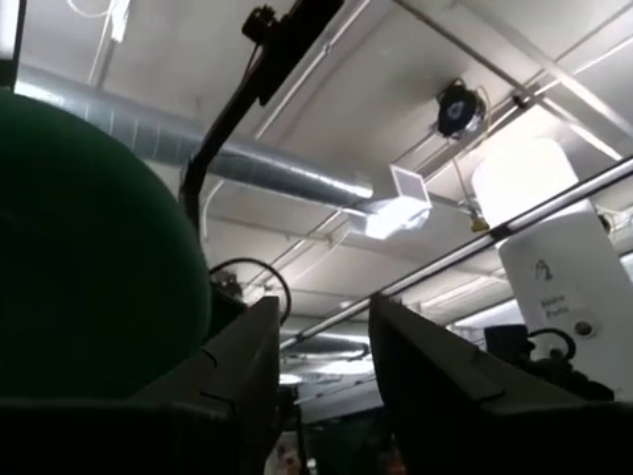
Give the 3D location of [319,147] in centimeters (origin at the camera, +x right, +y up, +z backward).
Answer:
(1.8, 63.3, -301.3)

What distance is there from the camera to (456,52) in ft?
8.258

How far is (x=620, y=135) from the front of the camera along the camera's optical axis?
3.219 meters

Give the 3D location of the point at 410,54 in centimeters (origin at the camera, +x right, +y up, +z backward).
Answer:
(53.5, 104.4, -248.3)

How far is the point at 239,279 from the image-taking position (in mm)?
4438

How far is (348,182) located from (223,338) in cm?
291.5

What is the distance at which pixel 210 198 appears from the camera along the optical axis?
3238 mm

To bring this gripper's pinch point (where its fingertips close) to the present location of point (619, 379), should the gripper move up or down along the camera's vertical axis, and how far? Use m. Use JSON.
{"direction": "down", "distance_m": 0.798}

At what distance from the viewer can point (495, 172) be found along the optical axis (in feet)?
10.772

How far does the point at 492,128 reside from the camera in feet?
9.936

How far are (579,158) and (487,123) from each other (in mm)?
992

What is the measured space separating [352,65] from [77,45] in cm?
145.8

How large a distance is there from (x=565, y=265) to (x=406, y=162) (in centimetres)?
130.2

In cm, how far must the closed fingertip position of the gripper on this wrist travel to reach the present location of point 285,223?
369.4

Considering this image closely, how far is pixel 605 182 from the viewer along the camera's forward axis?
2722 mm

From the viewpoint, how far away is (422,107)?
2.861m

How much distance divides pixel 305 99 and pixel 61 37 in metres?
1.339

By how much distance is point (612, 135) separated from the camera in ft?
10.531

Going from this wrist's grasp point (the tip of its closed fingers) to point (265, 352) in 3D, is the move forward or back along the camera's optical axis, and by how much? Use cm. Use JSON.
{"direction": "back", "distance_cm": 2.6}

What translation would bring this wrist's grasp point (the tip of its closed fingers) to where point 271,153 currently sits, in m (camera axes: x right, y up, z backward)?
(-0.282, 0.528, -2.476)

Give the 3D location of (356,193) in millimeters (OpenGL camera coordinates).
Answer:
(274, 307, -3012)

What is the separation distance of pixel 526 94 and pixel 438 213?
1478 mm
